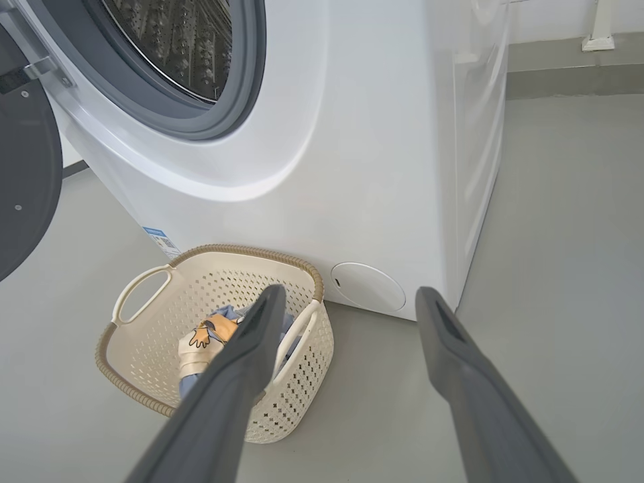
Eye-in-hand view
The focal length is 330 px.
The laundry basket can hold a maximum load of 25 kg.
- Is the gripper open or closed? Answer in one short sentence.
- The gripper is open.
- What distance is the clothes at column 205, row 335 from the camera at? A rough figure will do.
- 0.41 metres.
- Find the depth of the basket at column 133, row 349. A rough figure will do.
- 0.46 metres.
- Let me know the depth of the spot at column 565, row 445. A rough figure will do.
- 0.31 metres.
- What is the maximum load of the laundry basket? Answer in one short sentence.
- The laundry basket can hold up to 25 kg.
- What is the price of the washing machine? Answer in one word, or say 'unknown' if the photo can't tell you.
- Unknown
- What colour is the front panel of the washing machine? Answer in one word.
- White
